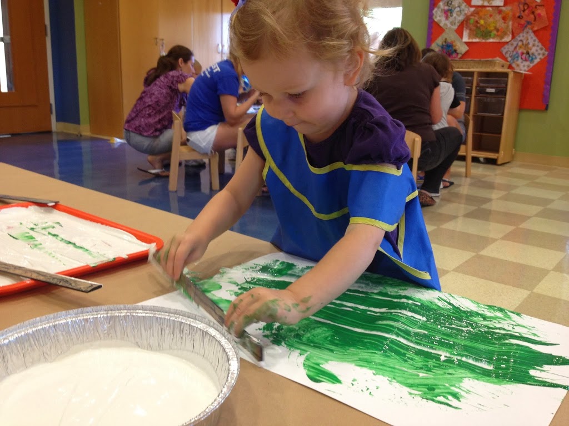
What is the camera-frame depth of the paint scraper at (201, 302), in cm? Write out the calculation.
Opposite edges: (149, 251), (263, 356)
Real size across the line of sight ≈ 17.0 cm
Size in the image = √((263 − 149)² + (356 − 251)²) = 155 px
Focal length ≈ 500 px
Distance = focal length × real size / size in the image = 500 × 17.0 / 155 = 54.8 cm
